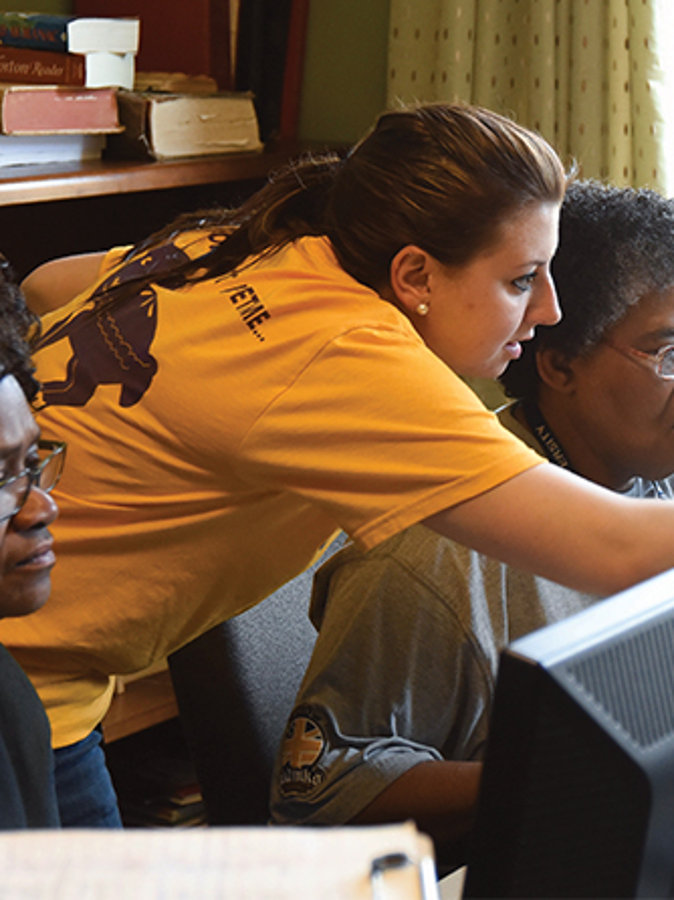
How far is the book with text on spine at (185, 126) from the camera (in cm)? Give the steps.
Endpoints: (107, 137), (261, 138)
True span ≈ 24.4 cm
Span in pixels = √((261 - 107)² + (138 - 137)²) = 154 px
Focal length ≈ 1380 px
Distance from the camera = focal length × true span / span in pixels = 1380 × 24.4 / 154 = 218.6 cm
